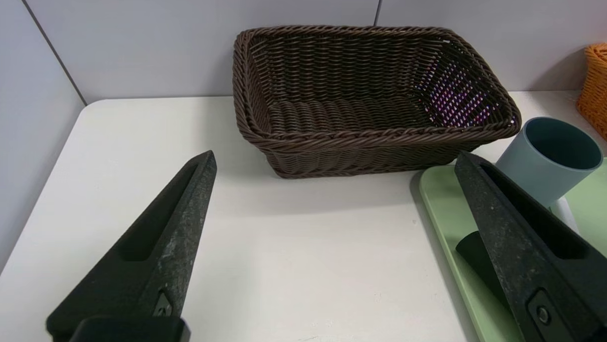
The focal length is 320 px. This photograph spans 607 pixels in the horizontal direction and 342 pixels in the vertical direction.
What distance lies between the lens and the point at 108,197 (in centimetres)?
35.7

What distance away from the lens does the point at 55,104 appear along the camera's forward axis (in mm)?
397

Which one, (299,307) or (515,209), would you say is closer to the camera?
(515,209)

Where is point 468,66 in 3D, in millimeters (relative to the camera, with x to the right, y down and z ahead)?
(207, -130, 397)

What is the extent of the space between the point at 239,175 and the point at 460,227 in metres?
0.258

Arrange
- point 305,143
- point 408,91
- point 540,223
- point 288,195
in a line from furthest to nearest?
point 408,91 > point 288,195 > point 305,143 > point 540,223

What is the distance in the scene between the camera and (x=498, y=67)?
0.492m

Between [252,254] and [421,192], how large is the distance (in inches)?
8.04

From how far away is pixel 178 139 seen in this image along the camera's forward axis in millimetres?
417

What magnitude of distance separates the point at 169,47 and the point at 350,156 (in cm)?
27.1

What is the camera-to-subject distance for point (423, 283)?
31.4 cm

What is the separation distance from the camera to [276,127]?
42.4 centimetres

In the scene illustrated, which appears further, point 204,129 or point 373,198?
point 204,129

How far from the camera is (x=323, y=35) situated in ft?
1.333

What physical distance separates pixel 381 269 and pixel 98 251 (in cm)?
28.2

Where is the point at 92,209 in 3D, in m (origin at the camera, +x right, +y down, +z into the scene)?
(-0.227, 0.042, 0.347)

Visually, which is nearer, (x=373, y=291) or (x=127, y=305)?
(x=127, y=305)

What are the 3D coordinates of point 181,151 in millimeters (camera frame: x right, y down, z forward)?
(-153, -24, 405)

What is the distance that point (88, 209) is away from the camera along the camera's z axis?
0.346 meters

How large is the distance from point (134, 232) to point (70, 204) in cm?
34.4

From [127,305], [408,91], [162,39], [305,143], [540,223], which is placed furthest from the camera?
[408,91]

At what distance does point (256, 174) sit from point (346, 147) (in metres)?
0.133

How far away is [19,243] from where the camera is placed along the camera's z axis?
319 mm
